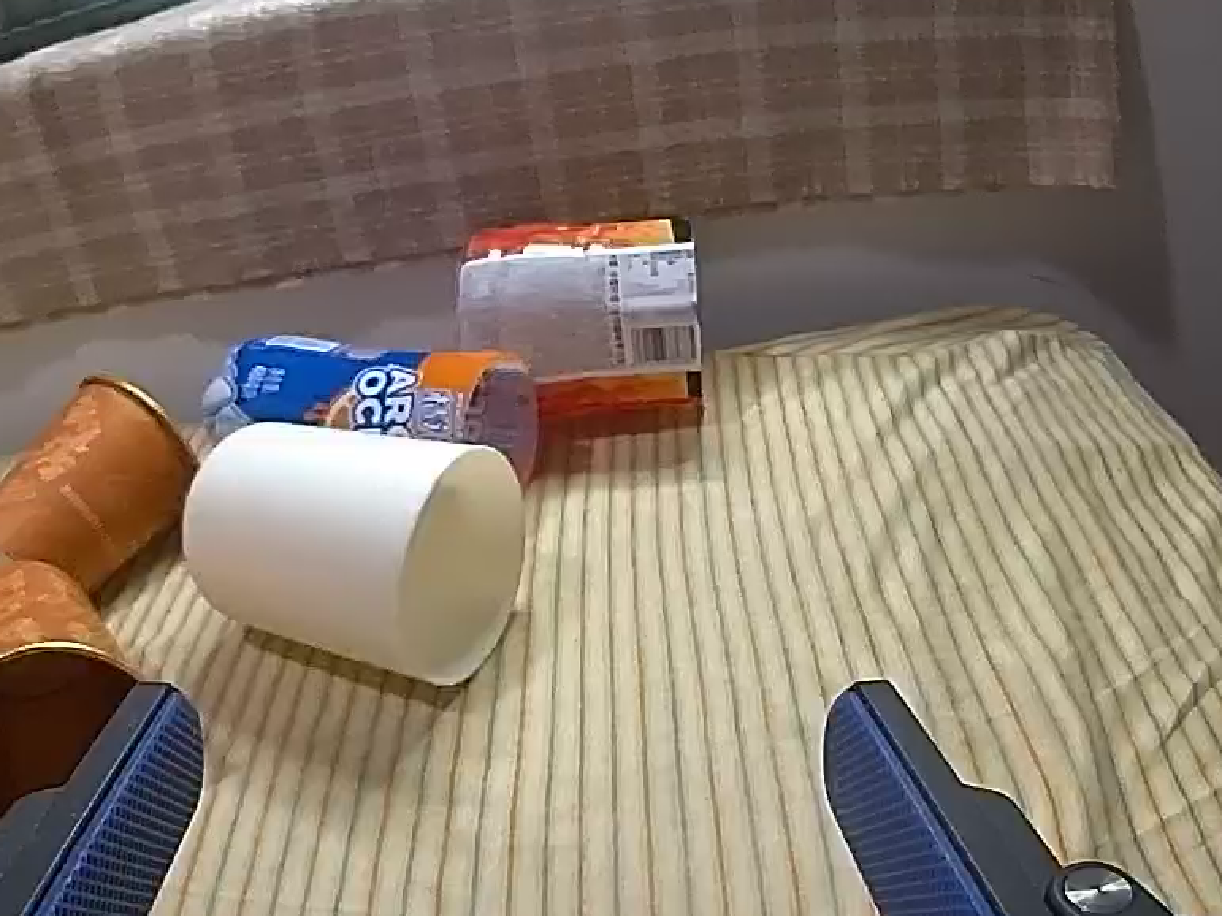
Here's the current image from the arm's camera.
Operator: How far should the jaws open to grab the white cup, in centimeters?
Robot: 7 cm.
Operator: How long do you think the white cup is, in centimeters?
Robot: 11 cm.
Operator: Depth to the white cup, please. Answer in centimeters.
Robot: 27 cm.
